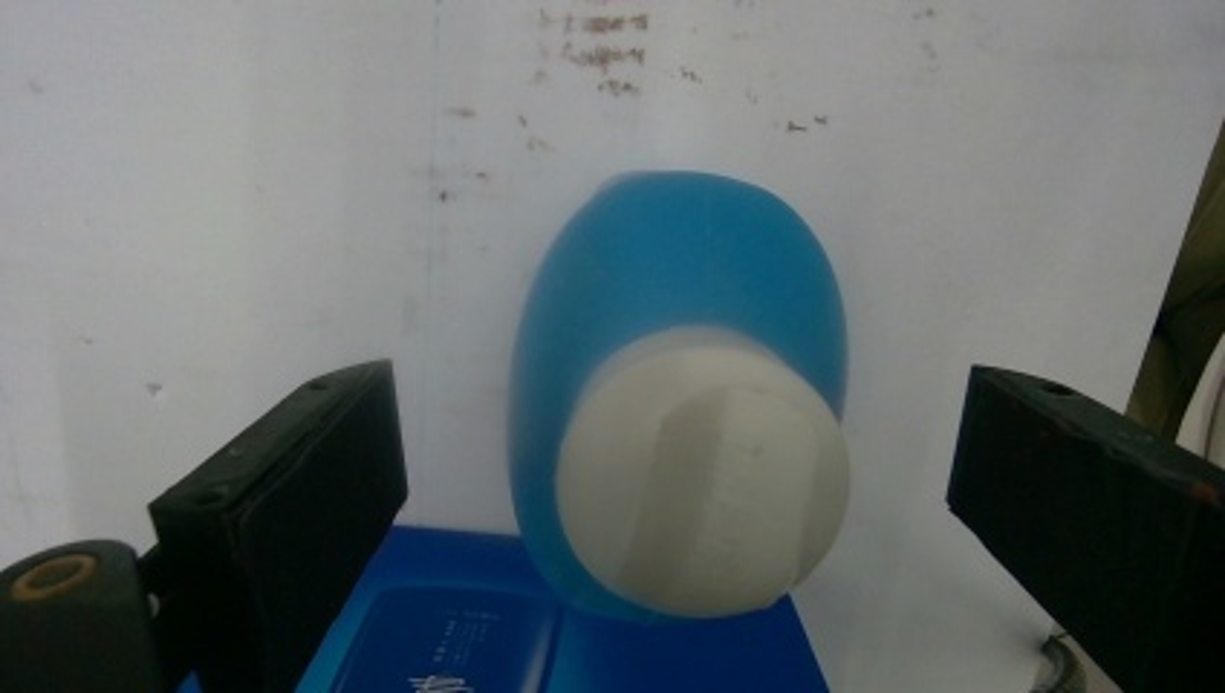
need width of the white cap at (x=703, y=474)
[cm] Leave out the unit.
3

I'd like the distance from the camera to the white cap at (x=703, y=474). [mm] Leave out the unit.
60

